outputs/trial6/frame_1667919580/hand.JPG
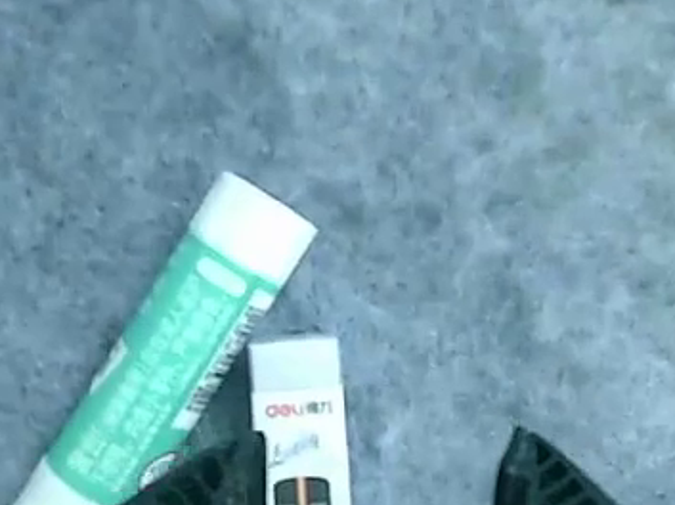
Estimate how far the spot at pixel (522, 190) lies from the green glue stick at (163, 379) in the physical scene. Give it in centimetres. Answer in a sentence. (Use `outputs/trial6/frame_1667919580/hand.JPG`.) The distance is about 7.4 centimeters.
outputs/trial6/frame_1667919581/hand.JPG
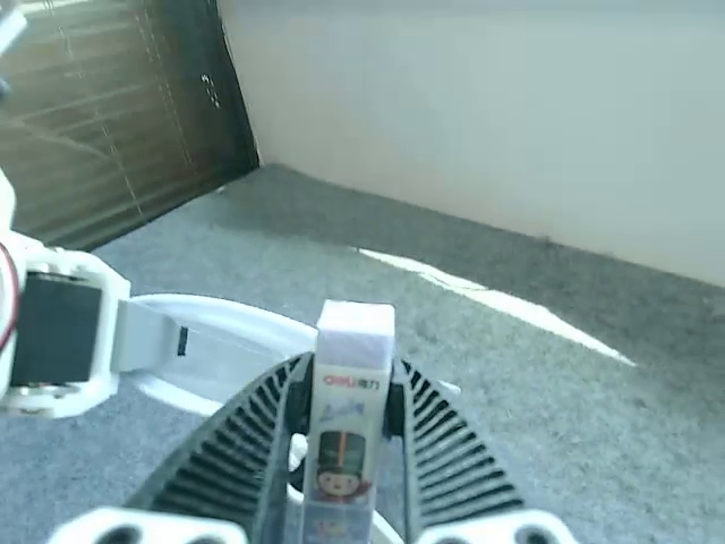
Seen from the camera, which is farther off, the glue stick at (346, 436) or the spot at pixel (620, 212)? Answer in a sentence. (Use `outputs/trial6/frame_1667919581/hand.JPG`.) The spot at pixel (620, 212) is further.
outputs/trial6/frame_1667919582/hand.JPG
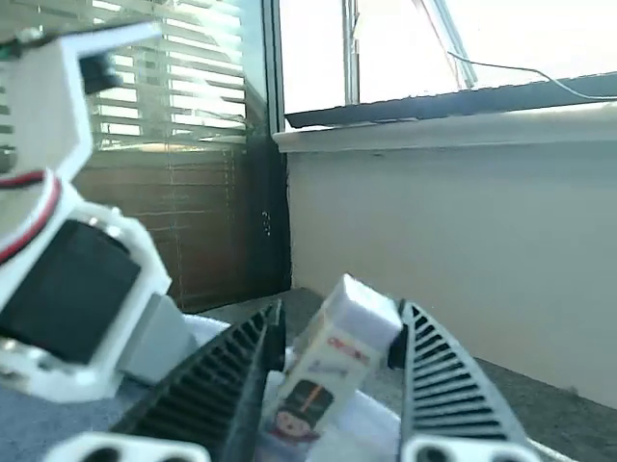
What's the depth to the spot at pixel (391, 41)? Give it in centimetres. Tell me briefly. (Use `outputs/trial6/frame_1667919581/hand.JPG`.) Close to 51.1 centimeters.
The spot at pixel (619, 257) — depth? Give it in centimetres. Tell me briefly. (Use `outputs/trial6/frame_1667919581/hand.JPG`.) Looks like 48.0 centimeters.
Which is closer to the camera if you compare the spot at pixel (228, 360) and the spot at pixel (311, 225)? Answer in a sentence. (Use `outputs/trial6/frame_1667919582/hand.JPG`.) That would be the spot at pixel (228, 360).
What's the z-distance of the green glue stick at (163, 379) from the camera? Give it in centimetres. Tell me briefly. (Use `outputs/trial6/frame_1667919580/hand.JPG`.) 14.6 centimeters or so.
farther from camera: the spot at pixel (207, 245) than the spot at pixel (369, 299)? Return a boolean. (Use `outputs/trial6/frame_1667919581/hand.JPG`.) true
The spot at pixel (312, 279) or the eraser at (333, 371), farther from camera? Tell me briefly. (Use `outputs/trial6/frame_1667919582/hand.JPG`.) Farther: the spot at pixel (312, 279)
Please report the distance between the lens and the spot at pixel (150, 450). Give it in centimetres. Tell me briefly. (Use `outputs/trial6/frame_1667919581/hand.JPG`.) About 36.6 centimeters from the camera.
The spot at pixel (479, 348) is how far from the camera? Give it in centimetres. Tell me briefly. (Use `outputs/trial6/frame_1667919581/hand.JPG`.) Estimated at 40.7 centimeters.
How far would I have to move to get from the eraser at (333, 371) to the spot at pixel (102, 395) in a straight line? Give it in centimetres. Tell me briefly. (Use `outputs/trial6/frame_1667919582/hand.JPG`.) 6.0 centimeters
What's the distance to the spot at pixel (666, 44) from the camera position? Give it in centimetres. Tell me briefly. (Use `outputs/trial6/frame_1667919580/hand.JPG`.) Estimated at 16.2 centimeters.
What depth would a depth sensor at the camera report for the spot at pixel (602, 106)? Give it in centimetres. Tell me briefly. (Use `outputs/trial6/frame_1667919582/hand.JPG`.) Maybe 33.9 centimeters.
